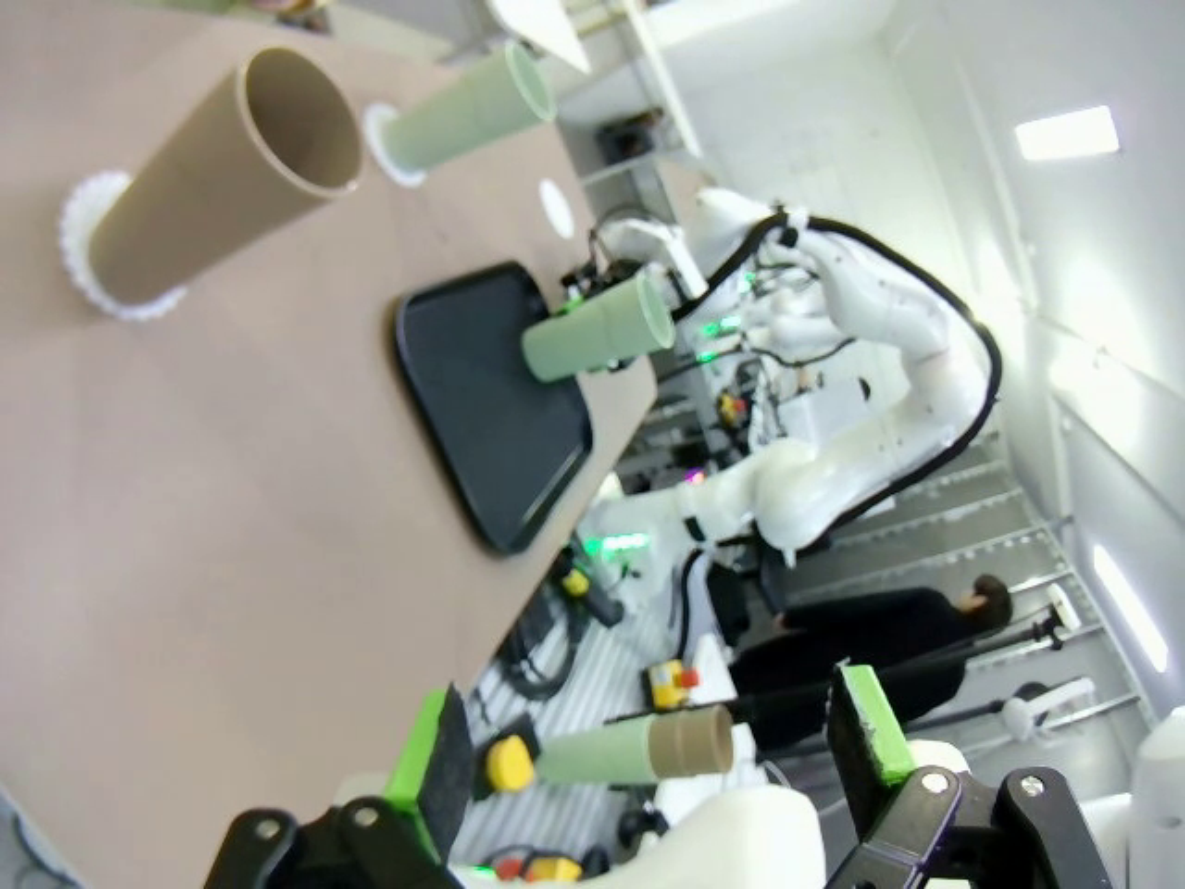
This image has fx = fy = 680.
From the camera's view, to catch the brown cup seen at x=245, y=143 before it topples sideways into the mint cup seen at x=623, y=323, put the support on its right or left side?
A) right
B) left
A

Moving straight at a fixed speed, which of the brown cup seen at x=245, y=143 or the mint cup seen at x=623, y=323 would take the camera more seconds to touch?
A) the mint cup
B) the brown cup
A

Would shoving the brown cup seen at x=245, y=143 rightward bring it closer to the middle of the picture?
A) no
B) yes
B

